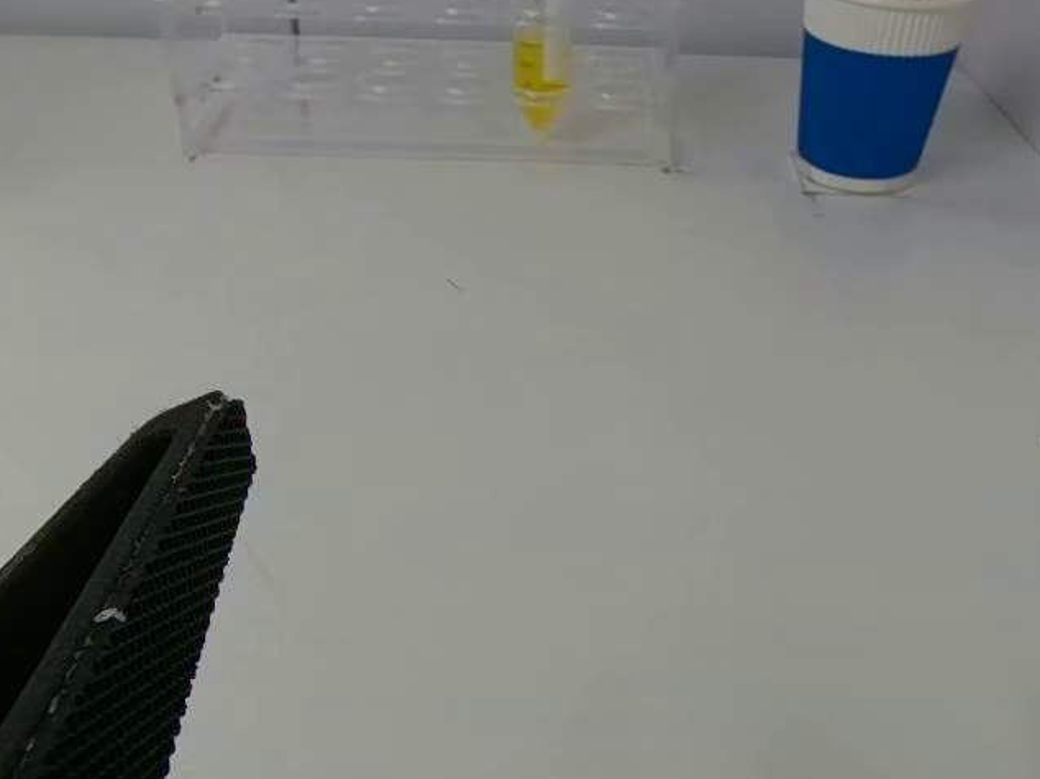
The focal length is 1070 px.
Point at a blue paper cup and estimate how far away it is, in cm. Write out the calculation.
Position in the image: (880, 40)
Endpoints: (801, 69), (946, 77)
Span in the image = √((946 - 801)² + (77 - 69)²) = 145 px
True span ≈ 6.3 cm
Depth = focal length · true span / span in the image = 1070 · 6.3 / 145 = 46.5 cm
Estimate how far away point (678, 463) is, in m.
0.343
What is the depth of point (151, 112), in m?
0.558
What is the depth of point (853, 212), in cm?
49.1
